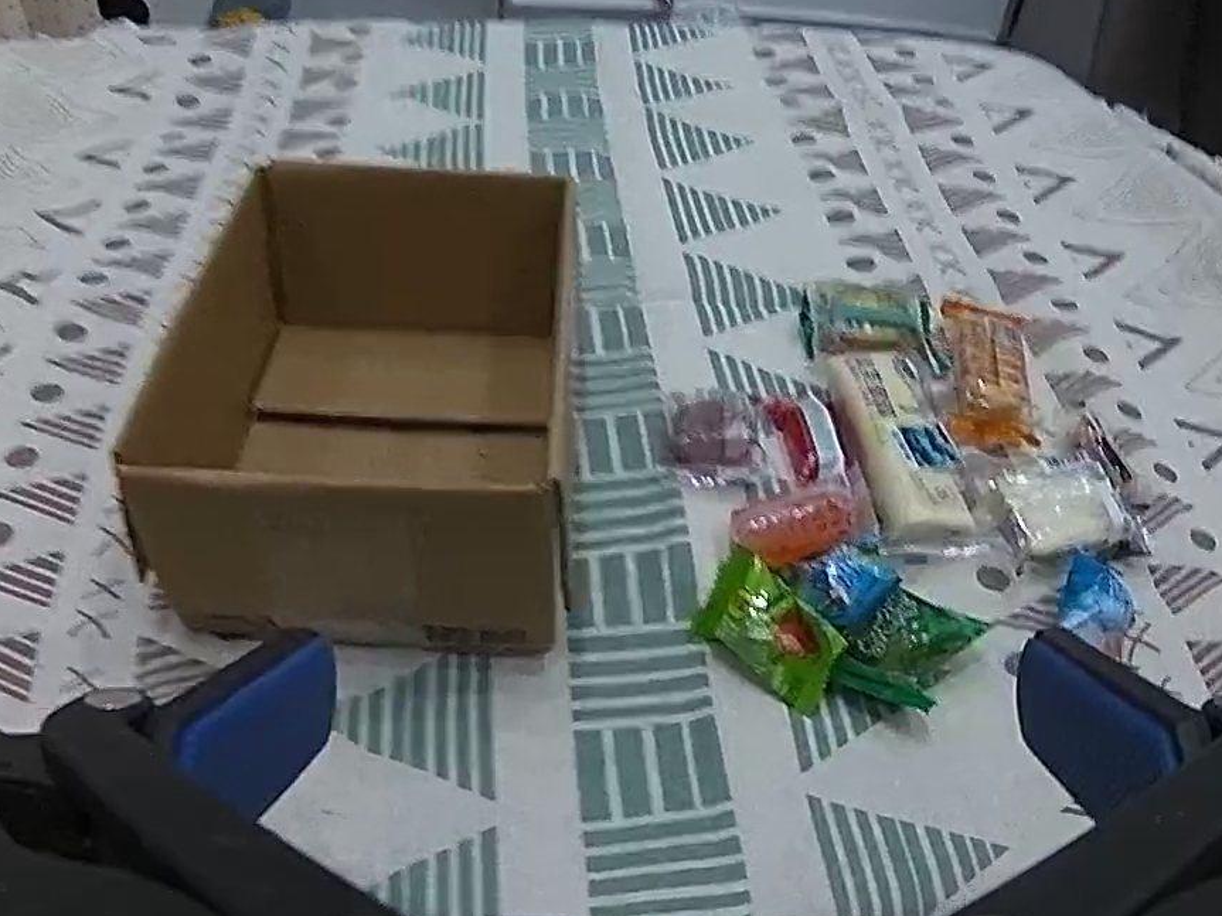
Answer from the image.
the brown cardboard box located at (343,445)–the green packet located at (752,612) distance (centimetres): 20
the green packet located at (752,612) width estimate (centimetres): 3
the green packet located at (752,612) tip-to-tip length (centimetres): 6
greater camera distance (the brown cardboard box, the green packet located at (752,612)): brown cardboard box
